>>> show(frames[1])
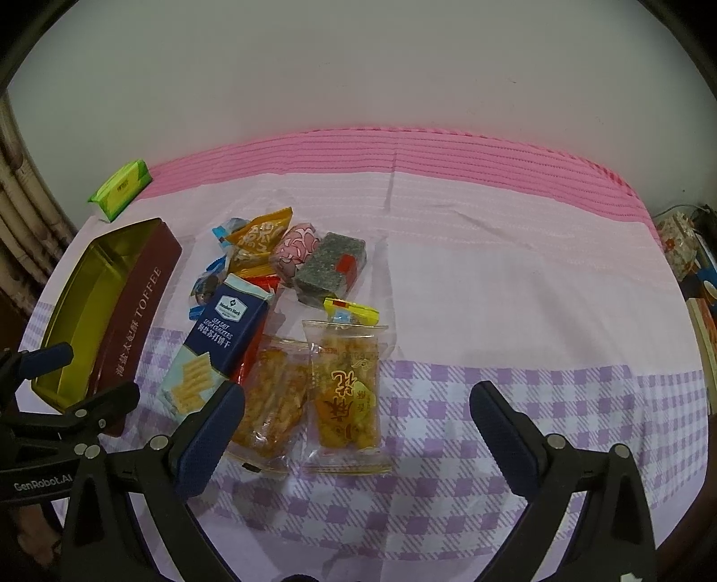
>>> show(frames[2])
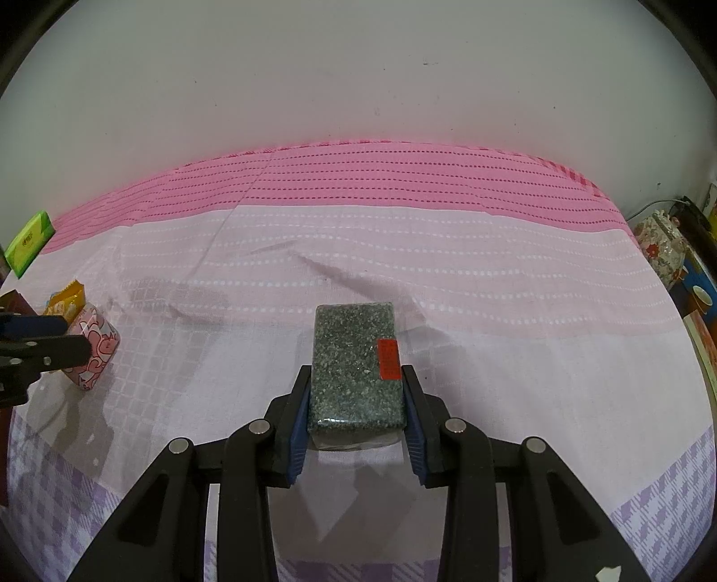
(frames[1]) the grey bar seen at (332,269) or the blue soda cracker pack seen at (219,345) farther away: the grey bar
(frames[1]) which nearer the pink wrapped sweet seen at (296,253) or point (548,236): the pink wrapped sweet seen at (296,253)
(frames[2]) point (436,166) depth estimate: 270mm
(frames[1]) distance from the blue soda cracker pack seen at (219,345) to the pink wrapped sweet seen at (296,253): 87mm
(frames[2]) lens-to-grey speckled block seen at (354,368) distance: 106mm
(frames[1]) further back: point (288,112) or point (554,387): point (288,112)
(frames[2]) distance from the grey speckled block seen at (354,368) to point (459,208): 184mm
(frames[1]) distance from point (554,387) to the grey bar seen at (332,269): 190mm
